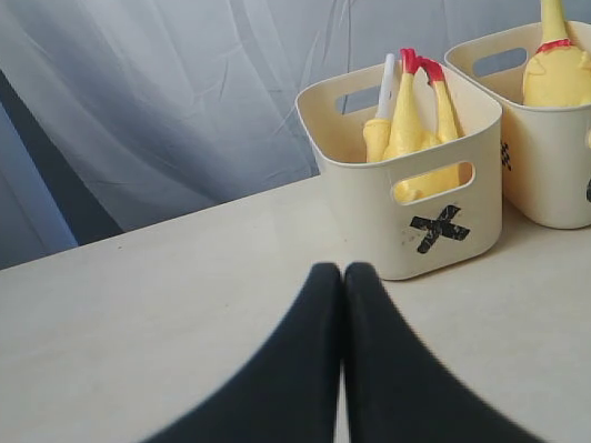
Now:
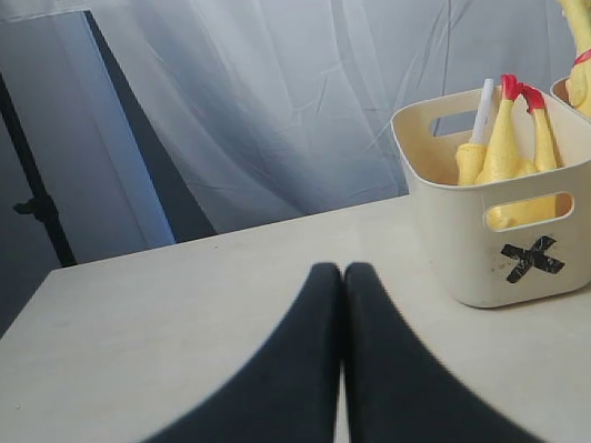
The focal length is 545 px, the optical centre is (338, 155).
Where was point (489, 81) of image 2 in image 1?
[390, 56]
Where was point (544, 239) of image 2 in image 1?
[450, 208]
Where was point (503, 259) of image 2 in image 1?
[413, 231]
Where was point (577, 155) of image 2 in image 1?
[476, 124]
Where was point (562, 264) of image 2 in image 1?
[468, 231]
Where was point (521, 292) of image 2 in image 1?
[432, 261]
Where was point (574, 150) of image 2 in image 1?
[473, 119]
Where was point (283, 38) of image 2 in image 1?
[177, 20]
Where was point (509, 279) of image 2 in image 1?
[419, 250]
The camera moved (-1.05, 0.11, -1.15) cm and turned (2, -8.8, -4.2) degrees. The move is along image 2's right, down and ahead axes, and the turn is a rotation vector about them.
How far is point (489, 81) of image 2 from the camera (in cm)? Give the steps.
In image 1: (390, 56)
Lens distortion: small
With the camera's turn undone = (390, 56) rotated by (-2, 8.8, 4.2) degrees = (482, 80)
Shift in x = 482 - 489 = -7 px, too small to triangulate
Depth by eye ≈ 67.9 cm
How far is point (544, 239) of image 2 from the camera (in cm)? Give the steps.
In image 1: (450, 208)
Lens distortion: small
With the camera's turn undone = (450, 208) rotated by (-2, 8.8, 4.2) degrees = (536, 242)
Shift in x = 536 - 544 = -8 px, too small to triangulate
Depth by eye ≈ 49.6 cm
